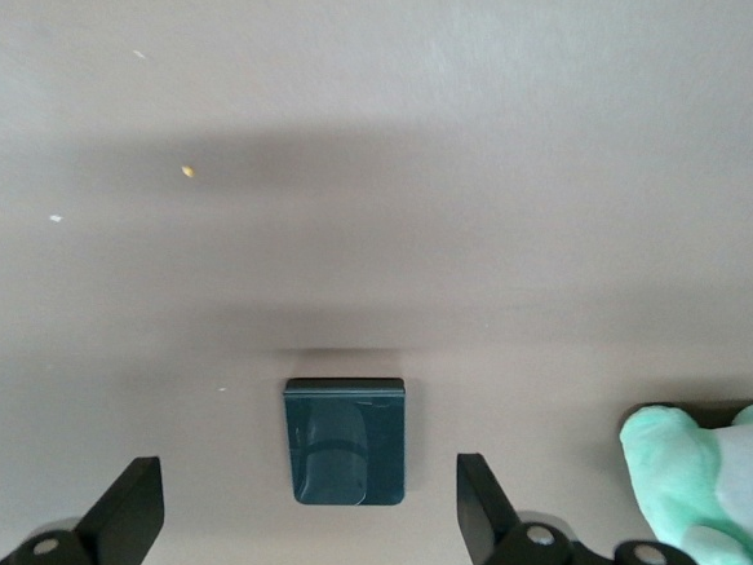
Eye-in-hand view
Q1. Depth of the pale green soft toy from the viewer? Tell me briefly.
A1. The pale green soft toy sits about 23.5 cm away.

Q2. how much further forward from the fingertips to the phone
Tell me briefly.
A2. That'd be 12.2 cm.

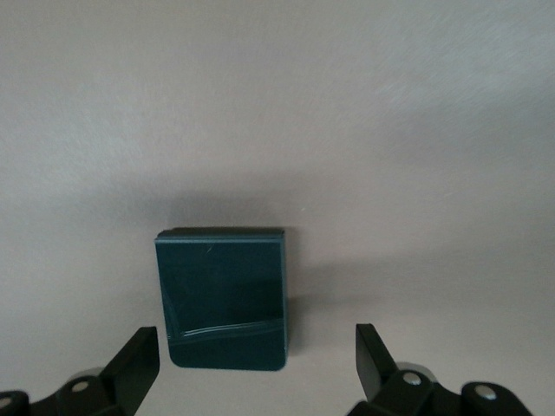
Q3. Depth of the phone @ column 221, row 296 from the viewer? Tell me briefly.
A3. The phone @ column 221, row 296 sits about 18.1 cm away.

